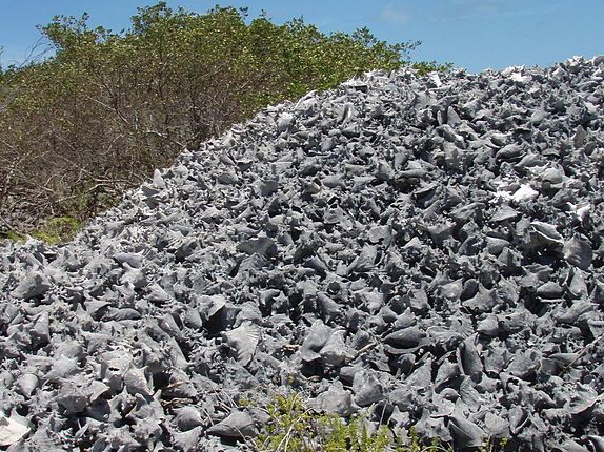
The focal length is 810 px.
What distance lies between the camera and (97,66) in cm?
805

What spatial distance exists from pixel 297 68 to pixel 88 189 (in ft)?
8.41

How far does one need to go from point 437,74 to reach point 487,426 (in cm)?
311

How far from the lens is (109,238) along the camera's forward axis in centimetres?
413

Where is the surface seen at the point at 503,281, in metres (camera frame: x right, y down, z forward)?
(0.81, 0.22, 3.27)

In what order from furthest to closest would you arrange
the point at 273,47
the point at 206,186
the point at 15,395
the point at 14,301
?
1. the point at 273,47
2. the point at 206,186
3. the point at 14,301
4. the point at 15,395

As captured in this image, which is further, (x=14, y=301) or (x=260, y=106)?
(x=260, y=106)

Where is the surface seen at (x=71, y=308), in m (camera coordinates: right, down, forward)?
(-0.93, 0.33, 3.25)

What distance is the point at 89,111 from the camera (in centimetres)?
810

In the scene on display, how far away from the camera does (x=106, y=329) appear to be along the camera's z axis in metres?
3.06

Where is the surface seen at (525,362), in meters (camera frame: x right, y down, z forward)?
(0.80, 0.49, 2.90)

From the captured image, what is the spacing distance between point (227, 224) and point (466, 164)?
121 centimetres

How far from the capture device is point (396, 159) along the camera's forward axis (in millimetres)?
4048

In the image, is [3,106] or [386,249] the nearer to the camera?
[386,249]

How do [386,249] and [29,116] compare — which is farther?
[29,116]

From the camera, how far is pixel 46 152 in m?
8.11

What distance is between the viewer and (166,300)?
3222 mm

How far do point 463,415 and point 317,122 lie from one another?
7.61ft

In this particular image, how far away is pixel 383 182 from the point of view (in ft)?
13.0

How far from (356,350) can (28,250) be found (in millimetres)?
1856

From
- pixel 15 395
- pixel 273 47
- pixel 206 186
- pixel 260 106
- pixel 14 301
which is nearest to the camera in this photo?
pixel 15 395

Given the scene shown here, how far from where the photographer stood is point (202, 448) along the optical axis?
2.52m

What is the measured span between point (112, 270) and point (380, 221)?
1.21 meters
